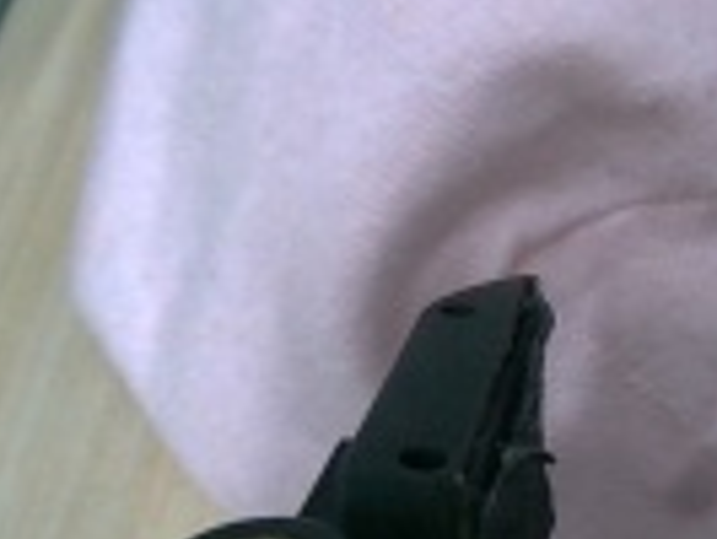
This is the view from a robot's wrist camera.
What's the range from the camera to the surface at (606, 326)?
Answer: approx. 9.5 centimeters
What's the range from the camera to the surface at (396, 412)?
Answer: approx. 7.6 centimeters
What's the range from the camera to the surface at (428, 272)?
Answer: approx. 9.7 centimeters
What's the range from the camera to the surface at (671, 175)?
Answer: approx. 9.1 centimeters
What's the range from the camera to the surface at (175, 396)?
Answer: approx. 11.3 centimeters
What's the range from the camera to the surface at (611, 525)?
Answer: approx. 9.9 centimeters
